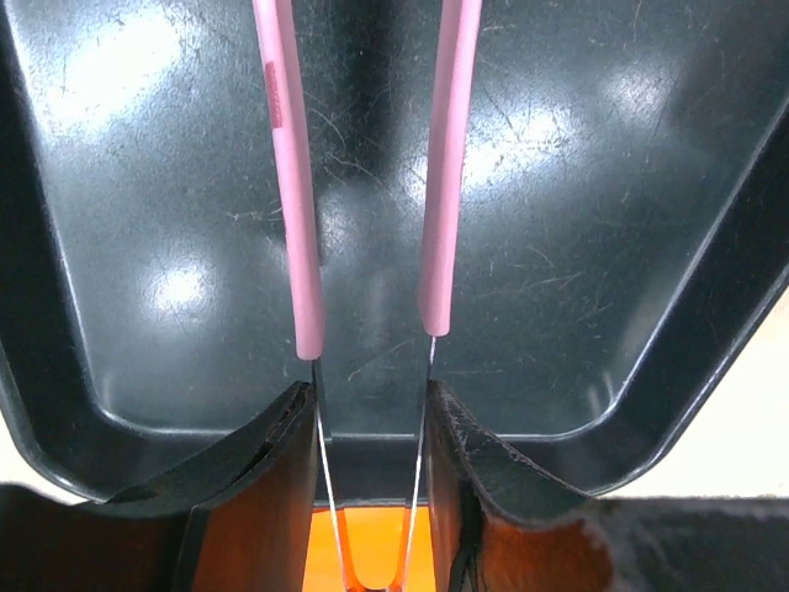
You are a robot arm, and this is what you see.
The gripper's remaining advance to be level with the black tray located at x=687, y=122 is 2.5 inches.
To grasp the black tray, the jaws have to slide right.
